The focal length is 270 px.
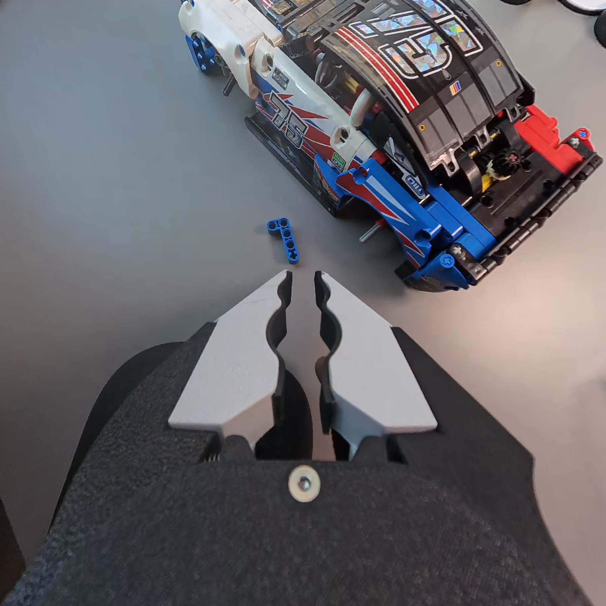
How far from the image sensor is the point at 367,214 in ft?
0.61

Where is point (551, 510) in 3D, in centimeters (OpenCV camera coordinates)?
(14.8, 12.2, 15.8)

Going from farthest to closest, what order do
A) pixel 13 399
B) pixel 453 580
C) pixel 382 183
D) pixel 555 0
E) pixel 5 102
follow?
pixel 555 0 → pixel 5 102 → pixel 13 399 → pixel 382 183 → pixel 453 580

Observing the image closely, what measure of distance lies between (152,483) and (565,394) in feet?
0.75

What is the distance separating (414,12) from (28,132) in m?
0.26

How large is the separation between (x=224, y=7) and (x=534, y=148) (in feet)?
0.65

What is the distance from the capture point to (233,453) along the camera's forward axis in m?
0.06

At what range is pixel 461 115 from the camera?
12.8 centimetres

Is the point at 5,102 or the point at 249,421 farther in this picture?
the point at 5,102

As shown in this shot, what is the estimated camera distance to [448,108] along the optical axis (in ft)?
0.41

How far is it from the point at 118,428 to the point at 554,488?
0.23 metres

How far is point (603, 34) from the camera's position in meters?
0.21

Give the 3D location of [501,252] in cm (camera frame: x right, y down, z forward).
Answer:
(10.2, -2.6, 13.4)

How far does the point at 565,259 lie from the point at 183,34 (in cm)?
33.4

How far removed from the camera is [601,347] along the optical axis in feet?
0.57

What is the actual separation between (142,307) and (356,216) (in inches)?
6.20

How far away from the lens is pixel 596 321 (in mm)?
176

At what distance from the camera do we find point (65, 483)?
144 millimetres

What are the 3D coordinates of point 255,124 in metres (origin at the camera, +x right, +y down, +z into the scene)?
(-0.033, -0.129, 0.188)

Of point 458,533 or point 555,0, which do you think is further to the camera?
point 555,0

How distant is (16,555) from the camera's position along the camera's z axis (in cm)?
15.2

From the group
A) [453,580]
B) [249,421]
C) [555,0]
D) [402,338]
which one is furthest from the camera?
[555,0]

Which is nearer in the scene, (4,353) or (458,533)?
(458,533)
